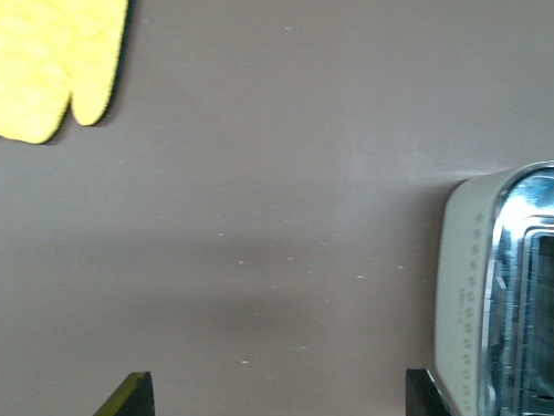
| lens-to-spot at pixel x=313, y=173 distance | 20.0 inches. |
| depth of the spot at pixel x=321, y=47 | 19.9 inches. |
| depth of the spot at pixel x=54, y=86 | 21.4 inches. |
